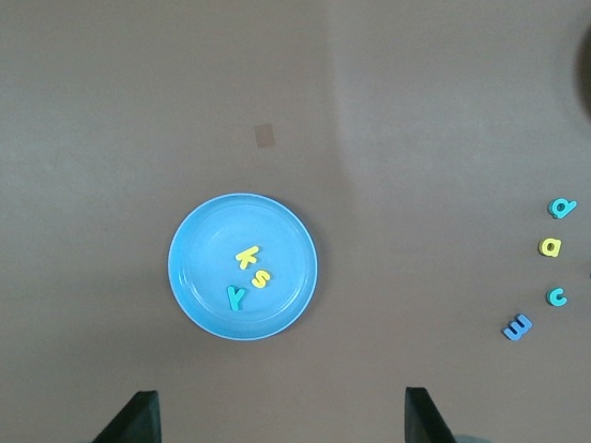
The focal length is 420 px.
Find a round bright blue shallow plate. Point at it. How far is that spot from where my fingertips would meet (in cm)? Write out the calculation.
Where the fingertips would meet: pixel (284, 396), depth ≈ 16.4 cm
Round bright blue shallow plate: pixel (232, 224), depth ≈ 56.2 cm
Forward = object depth - fingertip depth = 56.2 - 16.4 = 39.8 cm
Right of the fingertips ≈ -9.5 cm
Down from the fingertips ≈ -8.4 cm
Straight-line distance = √(forward² + right² + down²) = √(39.8² + (-9.5)² + (-8.4)²) = 41.8 cm
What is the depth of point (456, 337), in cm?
58.6
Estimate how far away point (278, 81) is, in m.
0.548
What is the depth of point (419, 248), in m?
0.573
